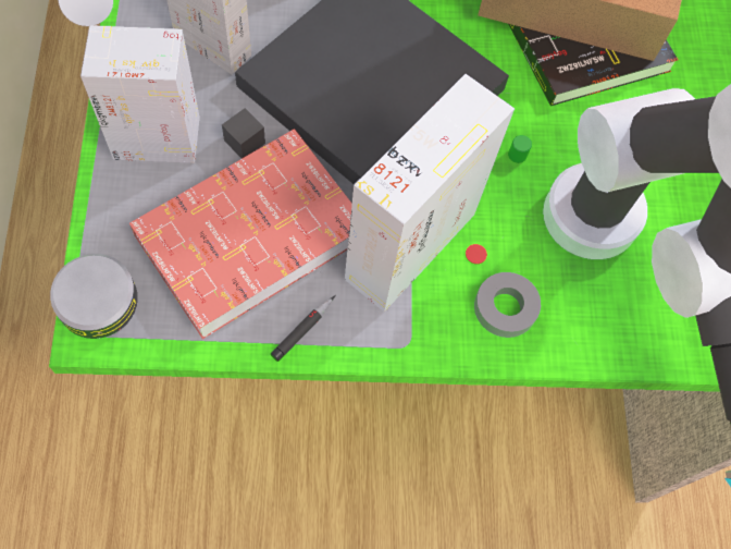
Can you tell how far the block at (244,133) is from the camera?
A) 985 mm B) 2118 mm C) 1444 mm
Answer: A)
Range to the point at (558,203)?
A) 1692 mm B) 973 mm C) 5113 mm D) 2941 mm
Answer: B)
Is the box at (360,77) more than 500 mm from where the picture was taken?
A) Yes B) No
Answer: A)
